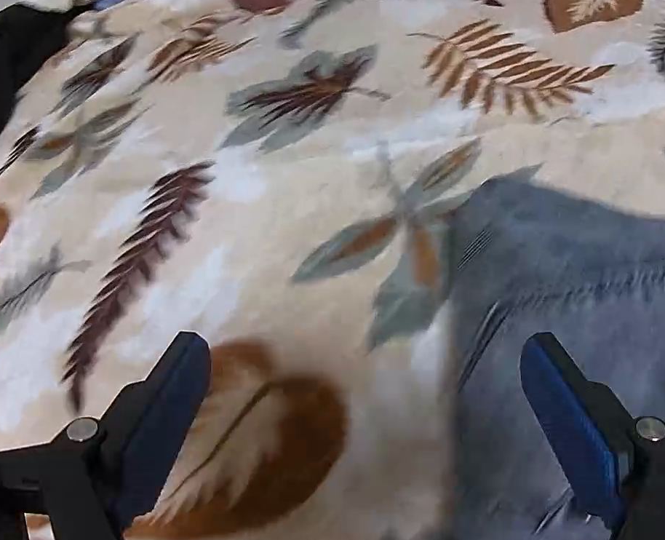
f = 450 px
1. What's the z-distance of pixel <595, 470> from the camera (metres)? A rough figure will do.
It's roughly 0.07 metres from the lens.
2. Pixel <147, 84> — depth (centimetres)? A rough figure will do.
Close to 47 centimetres.
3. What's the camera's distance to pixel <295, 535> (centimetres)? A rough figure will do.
I'd say 20 centimetres.
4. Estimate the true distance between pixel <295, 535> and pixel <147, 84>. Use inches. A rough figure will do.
approx 19 inches
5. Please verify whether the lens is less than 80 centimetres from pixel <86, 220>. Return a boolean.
True
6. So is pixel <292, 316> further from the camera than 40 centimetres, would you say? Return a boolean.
False
